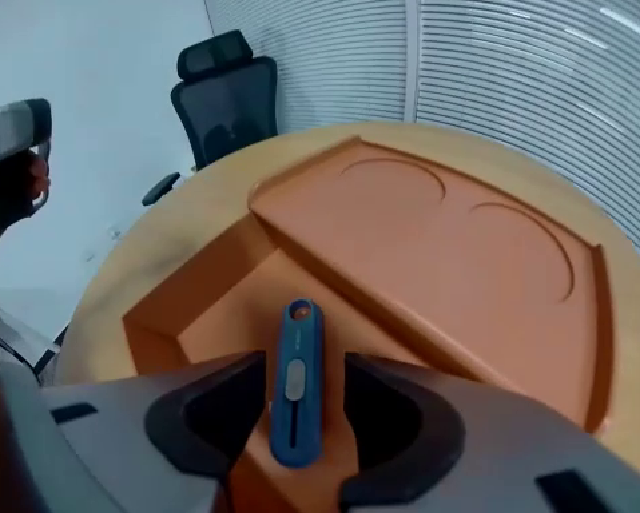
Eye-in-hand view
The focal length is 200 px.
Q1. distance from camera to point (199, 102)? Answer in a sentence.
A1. The estimated depth of point (199, 102) from the camera is 71.8 centimeters.

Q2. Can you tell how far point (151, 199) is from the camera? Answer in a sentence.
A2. The depth of point (151, 199) is 57.6 centimeters.

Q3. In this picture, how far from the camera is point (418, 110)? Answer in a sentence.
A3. Looking through the camera, point (418, 110) is about 55.7 centimeters away.

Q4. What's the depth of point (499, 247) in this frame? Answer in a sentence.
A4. The range from the camera to point (499, 247) is 10.0 centimeters.

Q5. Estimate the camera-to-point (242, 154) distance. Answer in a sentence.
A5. Point (242, 154) lies at roughly 40.4 centimeters from the camera.

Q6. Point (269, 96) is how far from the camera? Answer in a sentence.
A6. The camera is separated from point (269, 96) by 75.6 centimeters.

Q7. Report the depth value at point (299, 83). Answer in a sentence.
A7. Point (299, 83) is at a depth of 74.9 centimeters.

